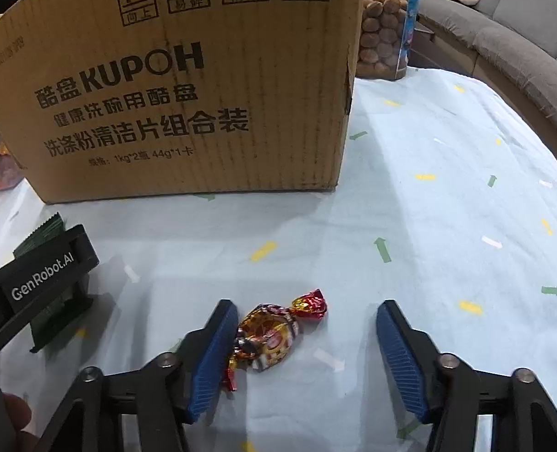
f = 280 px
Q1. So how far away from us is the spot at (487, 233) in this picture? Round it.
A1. 14 cm.

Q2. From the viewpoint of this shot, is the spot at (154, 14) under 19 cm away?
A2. Yes.

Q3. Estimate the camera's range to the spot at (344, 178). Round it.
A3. 17 cm.

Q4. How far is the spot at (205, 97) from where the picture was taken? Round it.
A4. 11 cm.

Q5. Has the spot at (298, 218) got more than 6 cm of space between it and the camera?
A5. Yes.

